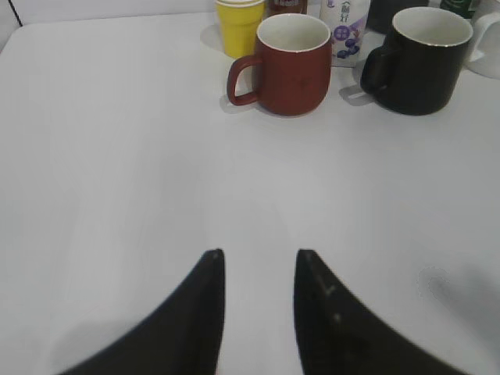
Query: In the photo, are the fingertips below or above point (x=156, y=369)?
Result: The fingertips appear above point (x=156, y=369) in the photo.
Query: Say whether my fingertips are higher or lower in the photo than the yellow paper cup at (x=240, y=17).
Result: The fingertips are lower in the photo.
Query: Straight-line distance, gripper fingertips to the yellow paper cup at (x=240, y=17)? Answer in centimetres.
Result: The yellow paper cup at (x=240, y=17) is 41.2 cm away.
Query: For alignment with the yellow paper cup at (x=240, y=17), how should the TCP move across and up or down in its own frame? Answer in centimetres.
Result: In the end effector's frame, pointing the fingers straight at the yellow paper cup at (x=240, y=17) calls for a shift of 1.7 cm left and 8.6 cm up.
